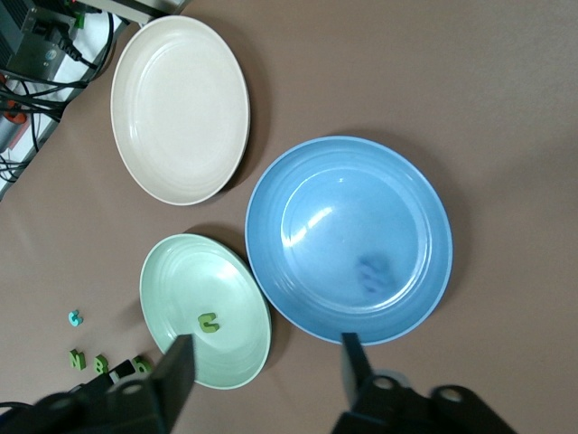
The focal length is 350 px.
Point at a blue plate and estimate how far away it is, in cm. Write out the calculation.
Location: (348, 232)
Edge pixels: (246, 240), (451, 240)
Apparent size = 451 - 246 = 205 px
True size ≈ 19.0 cm
Distance from the camera = focal length * true size / apparent size = 350 * 19.0 / 205 = 32.4 cm
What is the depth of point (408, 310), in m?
0.310
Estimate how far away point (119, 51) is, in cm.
42.4
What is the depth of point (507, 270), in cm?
28.6
